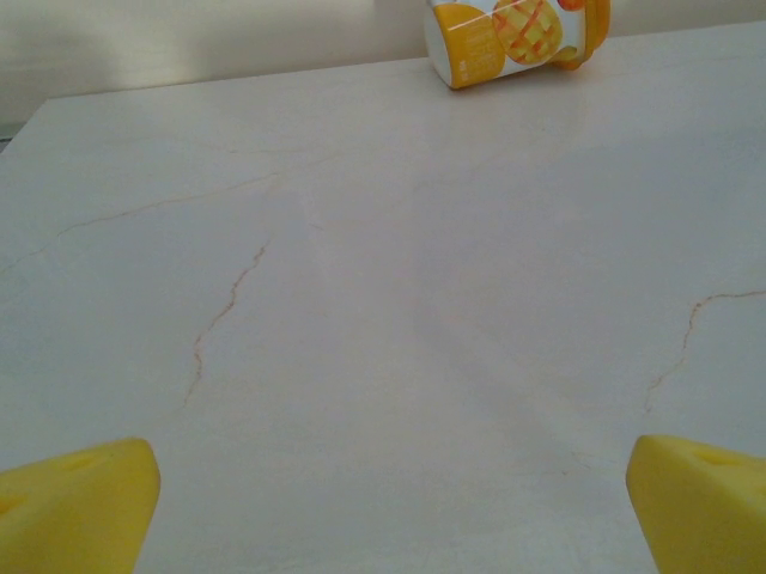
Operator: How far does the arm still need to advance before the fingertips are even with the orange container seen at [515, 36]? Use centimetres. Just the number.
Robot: 29.8
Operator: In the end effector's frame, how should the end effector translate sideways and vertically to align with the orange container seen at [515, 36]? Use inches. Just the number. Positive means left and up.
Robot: -3.4, 3.5
